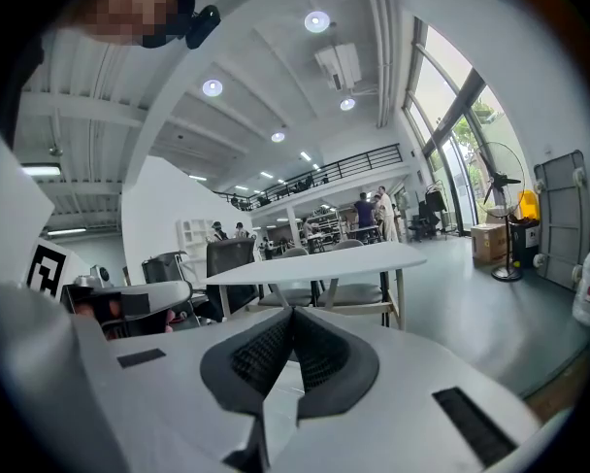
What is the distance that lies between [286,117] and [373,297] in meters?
6.42

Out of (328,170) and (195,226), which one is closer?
(195,226)

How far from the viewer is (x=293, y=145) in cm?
581.6

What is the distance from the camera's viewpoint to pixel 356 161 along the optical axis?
5008mm

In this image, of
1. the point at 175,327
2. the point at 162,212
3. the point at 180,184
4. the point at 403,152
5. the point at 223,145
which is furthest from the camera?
the point at 223,145

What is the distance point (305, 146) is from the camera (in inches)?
226.23

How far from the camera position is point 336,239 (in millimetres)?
5711

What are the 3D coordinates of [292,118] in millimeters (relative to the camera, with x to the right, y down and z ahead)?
(-112, -4690, 4864)

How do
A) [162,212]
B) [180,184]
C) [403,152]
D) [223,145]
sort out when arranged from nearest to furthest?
[162,212]
[180,184]
[403,152]
[223,145]

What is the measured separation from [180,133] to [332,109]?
572.7 centimetres

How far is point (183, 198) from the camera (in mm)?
3295

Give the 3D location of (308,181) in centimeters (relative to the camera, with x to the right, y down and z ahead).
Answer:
(58.0, -247.5, 627.8)

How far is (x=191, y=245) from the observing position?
314.1 centimetres

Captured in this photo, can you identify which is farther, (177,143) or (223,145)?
(223,145)

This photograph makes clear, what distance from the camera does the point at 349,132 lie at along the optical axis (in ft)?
15.86

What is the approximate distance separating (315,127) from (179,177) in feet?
17.39

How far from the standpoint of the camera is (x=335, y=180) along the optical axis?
5340 mm

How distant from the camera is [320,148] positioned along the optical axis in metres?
5.54

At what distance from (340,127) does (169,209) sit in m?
6.37

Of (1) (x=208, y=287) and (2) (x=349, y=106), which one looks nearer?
(1) (x=208, y=287)

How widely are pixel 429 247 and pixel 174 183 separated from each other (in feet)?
21.31

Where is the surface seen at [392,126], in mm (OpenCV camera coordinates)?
(3524, -4003, 3962)

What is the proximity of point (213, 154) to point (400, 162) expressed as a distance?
7683 mm
